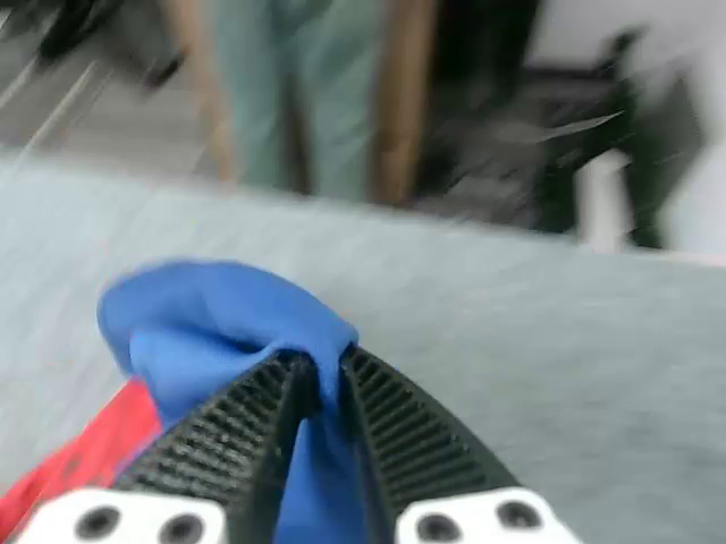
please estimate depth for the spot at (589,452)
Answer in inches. Approximately 13.5 inches.
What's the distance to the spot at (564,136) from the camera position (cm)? Approximately 158.2 centimeters.
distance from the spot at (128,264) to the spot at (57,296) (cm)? Approximately 6.3 centimeters.
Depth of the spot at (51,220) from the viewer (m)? Approximately 0.488 meters.
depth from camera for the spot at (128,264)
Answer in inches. Approximately 17.9 inches.
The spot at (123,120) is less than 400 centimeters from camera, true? Yes.
